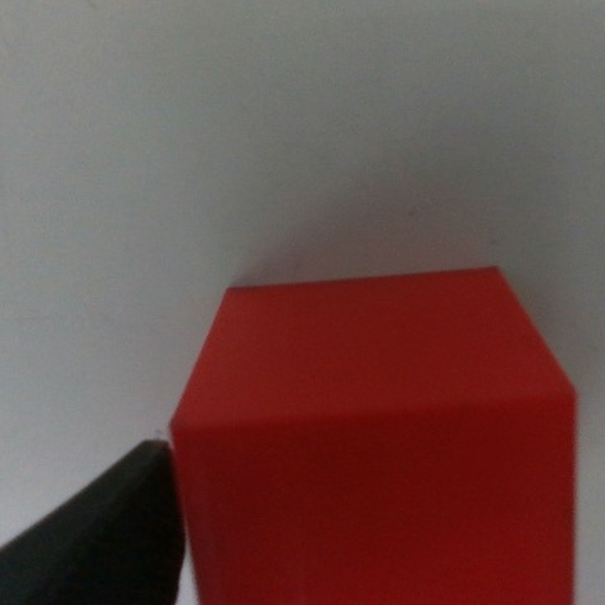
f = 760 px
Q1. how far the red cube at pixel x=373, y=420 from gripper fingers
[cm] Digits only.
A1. 3.5

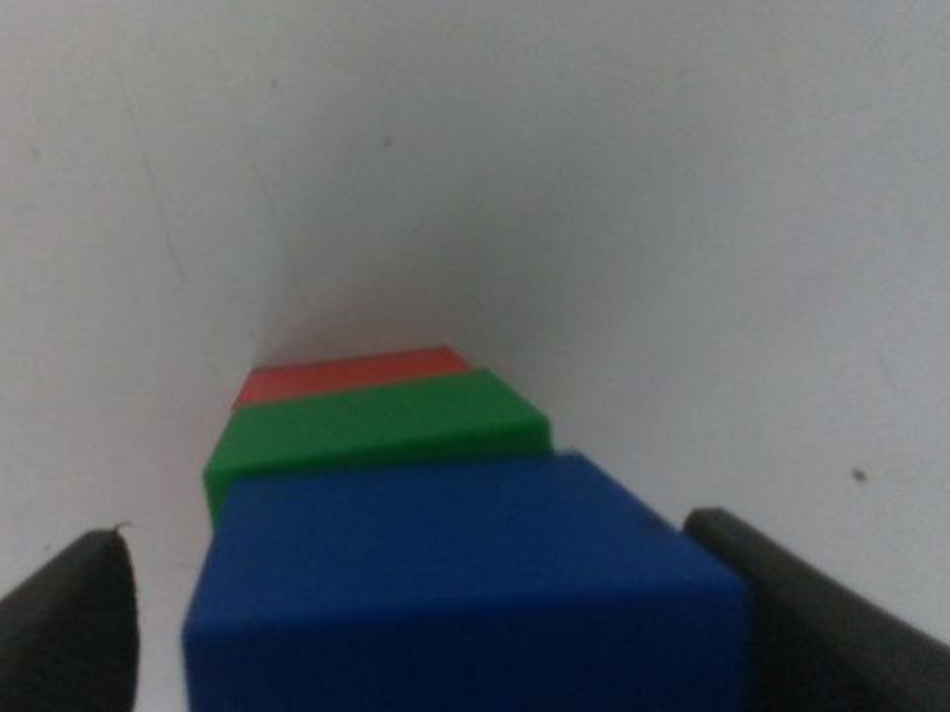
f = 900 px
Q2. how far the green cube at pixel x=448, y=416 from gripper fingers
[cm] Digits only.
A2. 4.0

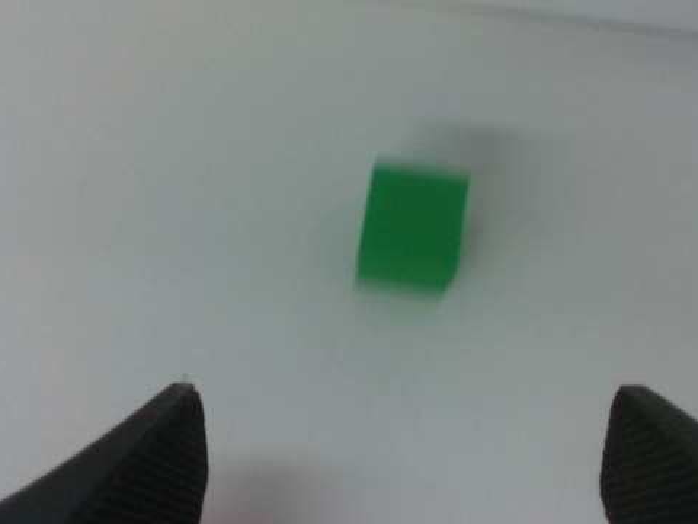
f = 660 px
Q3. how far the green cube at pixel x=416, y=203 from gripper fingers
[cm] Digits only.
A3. 21.6

